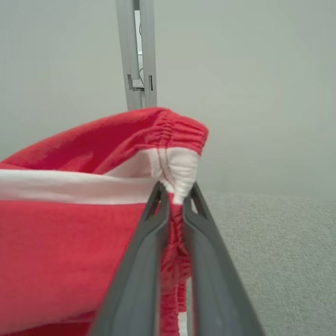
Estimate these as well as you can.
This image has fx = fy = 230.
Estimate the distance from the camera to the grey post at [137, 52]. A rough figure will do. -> About 0.53 meters
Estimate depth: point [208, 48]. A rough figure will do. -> About 0.50 meters
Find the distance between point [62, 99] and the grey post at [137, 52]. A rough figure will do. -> About 0.24 meters
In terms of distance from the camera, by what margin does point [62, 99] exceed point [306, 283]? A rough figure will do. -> About 0.39 meters
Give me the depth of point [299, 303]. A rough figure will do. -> About 0.21 meters
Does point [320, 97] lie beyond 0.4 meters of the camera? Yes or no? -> Yes
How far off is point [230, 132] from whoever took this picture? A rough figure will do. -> About 0.59 meters
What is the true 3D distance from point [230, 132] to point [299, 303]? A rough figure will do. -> About 0.44 meters
